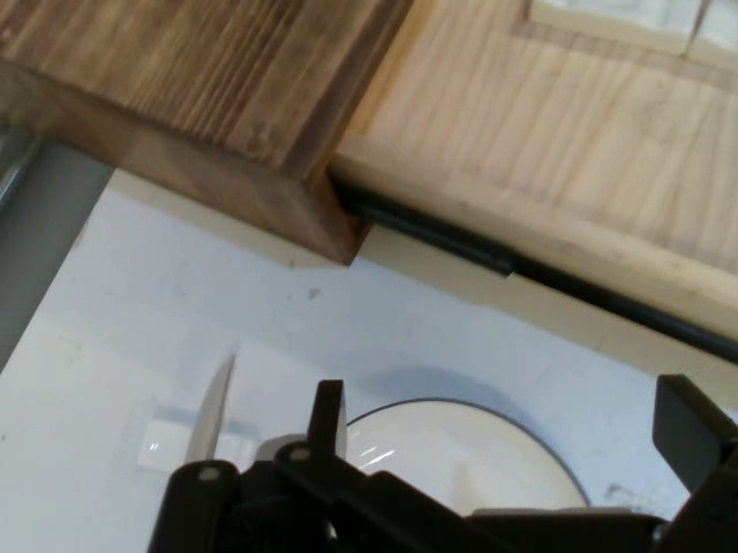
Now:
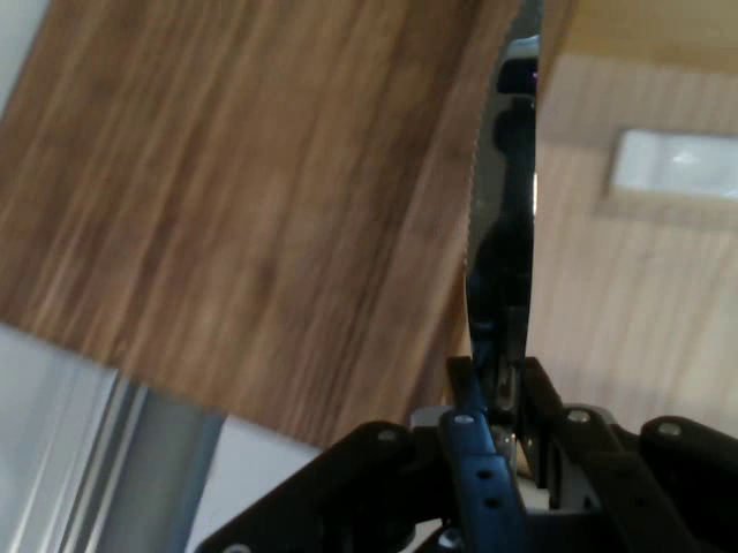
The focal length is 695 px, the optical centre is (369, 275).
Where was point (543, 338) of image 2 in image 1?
[449, 137]
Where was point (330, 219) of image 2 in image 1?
out of view
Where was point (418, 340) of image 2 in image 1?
[336, 49]
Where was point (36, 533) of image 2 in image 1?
out of view
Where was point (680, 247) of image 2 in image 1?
[586, 69]
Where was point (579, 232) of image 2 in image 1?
[496, 48]
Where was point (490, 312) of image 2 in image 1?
moved
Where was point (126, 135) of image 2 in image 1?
out of view
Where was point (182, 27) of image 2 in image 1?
out of view
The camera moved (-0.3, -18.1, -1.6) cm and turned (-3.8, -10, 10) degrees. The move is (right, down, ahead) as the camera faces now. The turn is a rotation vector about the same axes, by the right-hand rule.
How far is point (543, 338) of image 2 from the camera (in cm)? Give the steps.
Same point in image 1: (449, 137)
Lens distortion: small
Corrected for the turn = (449, 137) rotated by (3.8, 10, -10) degrees = (546, 60)
Disparity in y = 60 - 338 = -278 px
Pixels from centre = 60 - 275 = -215 px
Depth = (focal length · move down - pixels from centre · move ahead) / disparity = (695 · (-18.1) - (-215) · (-1.6)) / (-278) = (-12579.5 - 344) / (-278) = -12923.5 / (-278) = 46.5 cm
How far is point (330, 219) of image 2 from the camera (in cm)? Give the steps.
Same point in image 1: out of view, so can't triangulate
Depth by eye ≈ 41.5 cm
